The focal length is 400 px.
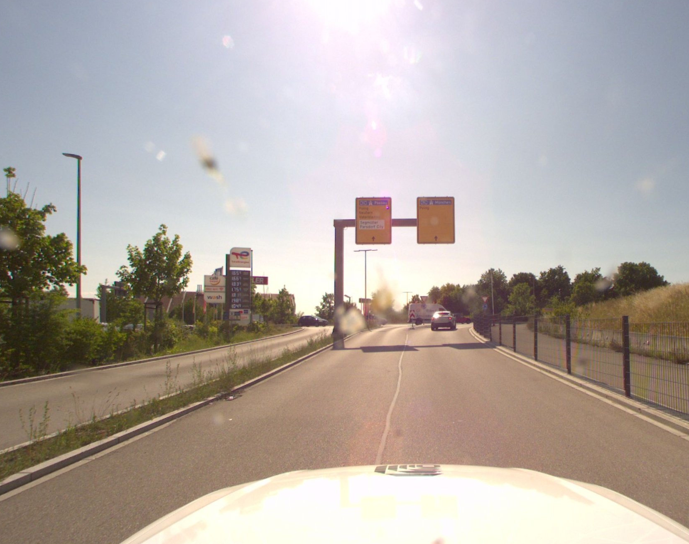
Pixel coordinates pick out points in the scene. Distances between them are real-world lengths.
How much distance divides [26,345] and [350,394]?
9330 mm

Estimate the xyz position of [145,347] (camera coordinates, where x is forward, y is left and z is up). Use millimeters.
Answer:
(17240, 7763, -3052)

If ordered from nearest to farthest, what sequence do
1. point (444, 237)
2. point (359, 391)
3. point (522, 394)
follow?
point (522, 394) < point (359, 391) < point (444, 237)

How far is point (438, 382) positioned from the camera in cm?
848

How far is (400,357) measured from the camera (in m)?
13.8

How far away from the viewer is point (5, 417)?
6.92 meters

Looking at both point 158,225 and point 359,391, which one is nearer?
point 359,391

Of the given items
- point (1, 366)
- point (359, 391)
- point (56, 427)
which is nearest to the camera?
point (56, 427)

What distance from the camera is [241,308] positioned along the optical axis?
28990mm

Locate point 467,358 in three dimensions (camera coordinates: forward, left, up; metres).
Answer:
(12.58, -4.07, -2.78)

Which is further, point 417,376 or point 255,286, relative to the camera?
point 255,286

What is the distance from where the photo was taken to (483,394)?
690 cm

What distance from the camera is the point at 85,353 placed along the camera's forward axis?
1268cm

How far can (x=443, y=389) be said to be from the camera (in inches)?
302

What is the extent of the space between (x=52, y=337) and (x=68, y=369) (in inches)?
59.2

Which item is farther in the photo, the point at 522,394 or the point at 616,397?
the point at 522,394

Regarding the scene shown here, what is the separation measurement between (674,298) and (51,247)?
87.7 feet

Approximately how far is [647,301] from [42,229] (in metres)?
28.0

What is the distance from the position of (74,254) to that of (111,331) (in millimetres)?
4241

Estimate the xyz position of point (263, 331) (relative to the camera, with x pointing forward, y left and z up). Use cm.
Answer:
(3164, 591, -455)

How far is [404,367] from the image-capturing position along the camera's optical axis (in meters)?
11.2

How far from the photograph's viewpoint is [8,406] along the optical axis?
7.73 meters

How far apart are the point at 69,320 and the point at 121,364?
6.01 feet
